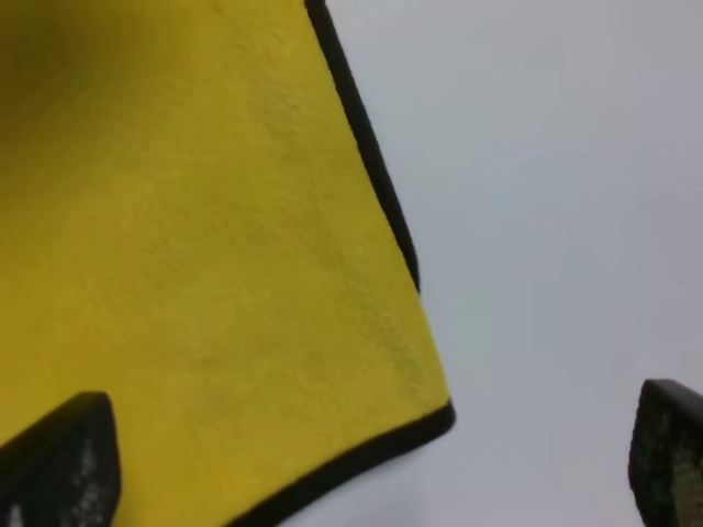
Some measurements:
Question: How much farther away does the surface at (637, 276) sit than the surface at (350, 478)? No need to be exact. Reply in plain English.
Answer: From the viewpoint, the surface at (637, 276) is farther than the surface at (350, 478) by approximately 6 centimetres.

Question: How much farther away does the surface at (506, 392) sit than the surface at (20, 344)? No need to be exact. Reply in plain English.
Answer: From the viewpoint, the surface at (506, 392) is farther than the surface at (20, 344) by approximately 8 centimetres.

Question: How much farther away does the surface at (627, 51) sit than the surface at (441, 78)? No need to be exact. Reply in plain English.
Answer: From the viewpoint, the surface at (627, 51) is farther than the surface at (441, 78) by approximately 4 centimetres.

